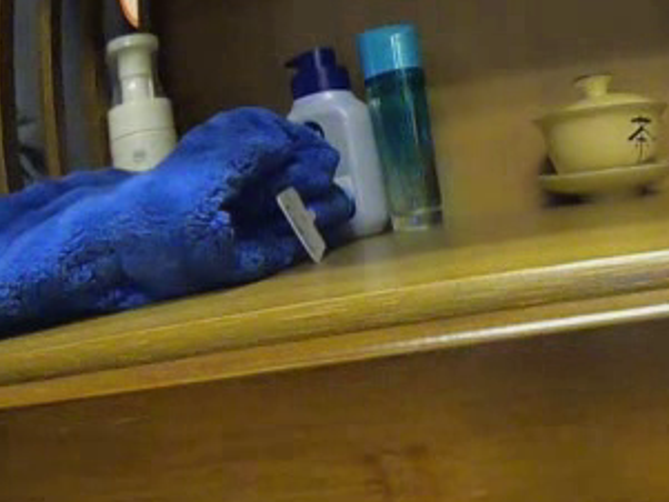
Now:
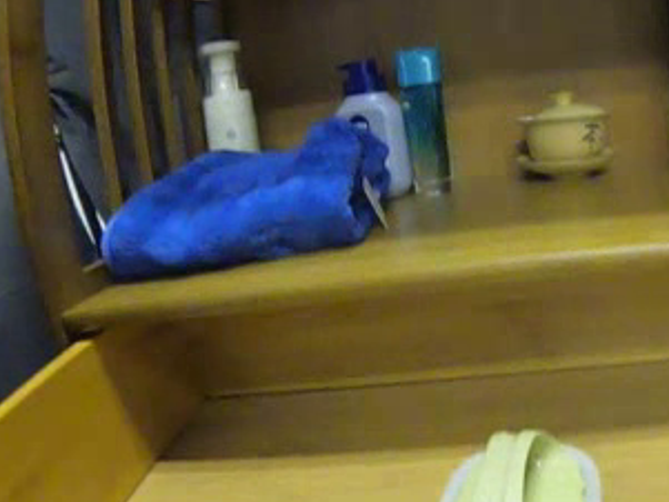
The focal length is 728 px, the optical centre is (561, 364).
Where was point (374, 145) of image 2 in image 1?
[316, 149]
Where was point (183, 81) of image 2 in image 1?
[86, 91]
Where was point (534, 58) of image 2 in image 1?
[554, 49]
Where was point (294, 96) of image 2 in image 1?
[229, 105]
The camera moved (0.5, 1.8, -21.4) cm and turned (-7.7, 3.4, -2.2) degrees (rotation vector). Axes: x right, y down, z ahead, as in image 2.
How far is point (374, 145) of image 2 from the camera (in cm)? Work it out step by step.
Match in image 1: (316, 149)
Lens distortion: too large to triangulate
Depth by eye ≈ 53.1 cm
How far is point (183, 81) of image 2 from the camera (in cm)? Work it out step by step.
Match in image 1: (86, 91)
Lens distortion: too large to triangulate
Depth by eye ≈ 52.3 cm
